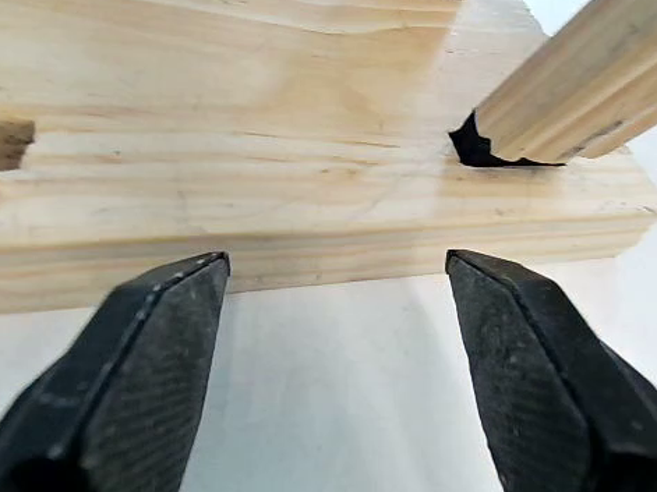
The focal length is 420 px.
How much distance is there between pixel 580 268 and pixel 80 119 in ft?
0.511

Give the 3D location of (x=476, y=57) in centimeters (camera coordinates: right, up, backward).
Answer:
(5.4, 6.9, -15.6)

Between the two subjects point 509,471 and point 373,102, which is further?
point 373,102

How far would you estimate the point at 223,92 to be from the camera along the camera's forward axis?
0.382 ft

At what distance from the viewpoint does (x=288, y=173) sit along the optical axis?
0.107m

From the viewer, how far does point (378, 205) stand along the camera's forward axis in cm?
10.9

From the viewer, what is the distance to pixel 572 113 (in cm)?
9.8

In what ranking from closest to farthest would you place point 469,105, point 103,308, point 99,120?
1. point 103,308
2. point 99,120
3. point 469,105

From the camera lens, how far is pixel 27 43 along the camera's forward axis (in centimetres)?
11.0

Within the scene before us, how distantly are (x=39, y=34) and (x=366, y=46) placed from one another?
0.311ft

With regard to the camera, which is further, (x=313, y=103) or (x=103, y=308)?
(x=313, y=103)

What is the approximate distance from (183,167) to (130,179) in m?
0.012

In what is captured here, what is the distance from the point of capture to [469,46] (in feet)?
0.521

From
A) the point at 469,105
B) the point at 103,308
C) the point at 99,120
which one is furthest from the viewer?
the point at 469,105

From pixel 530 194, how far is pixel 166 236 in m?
0.100

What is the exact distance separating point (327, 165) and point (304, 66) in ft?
0.128

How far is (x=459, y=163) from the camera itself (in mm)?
123

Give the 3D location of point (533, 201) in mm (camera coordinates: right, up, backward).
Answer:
(60, 13, -123)

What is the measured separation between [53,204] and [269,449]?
7.1 cm

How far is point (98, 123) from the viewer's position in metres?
0.102

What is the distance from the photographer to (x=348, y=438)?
10.0cm

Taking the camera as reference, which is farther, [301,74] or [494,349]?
[301,74]

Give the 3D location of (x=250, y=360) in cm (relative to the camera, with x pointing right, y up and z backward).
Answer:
(-1.9, -2.8, -10.5)
